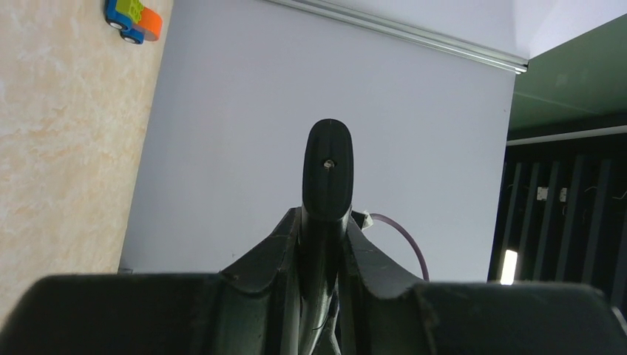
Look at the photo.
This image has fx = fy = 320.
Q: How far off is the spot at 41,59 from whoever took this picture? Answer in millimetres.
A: ~361 mm
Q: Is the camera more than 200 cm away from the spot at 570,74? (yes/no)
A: no
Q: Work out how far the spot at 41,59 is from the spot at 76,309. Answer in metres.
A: ~0.463 m
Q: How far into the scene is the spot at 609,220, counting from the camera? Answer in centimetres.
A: ~169.6 cm
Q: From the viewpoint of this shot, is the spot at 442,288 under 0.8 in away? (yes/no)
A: no
